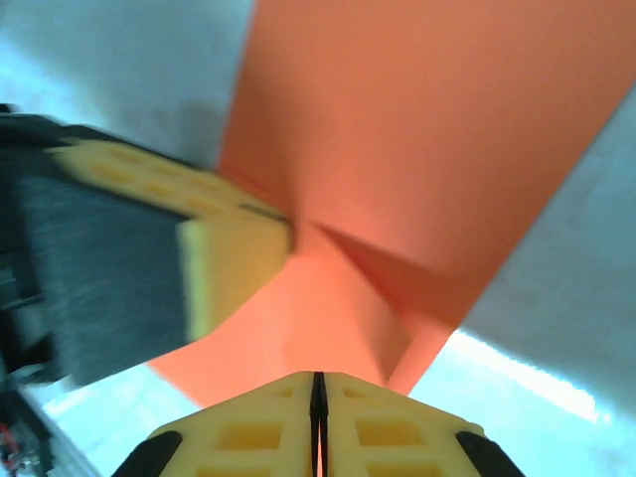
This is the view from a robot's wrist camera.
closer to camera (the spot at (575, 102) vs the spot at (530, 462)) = spot at (575, 102)
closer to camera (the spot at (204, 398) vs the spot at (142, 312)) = spot at (142, 312)
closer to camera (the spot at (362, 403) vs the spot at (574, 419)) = spot at (362, 403)
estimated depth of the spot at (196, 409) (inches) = 7.5
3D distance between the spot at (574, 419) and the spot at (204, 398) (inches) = 5.9
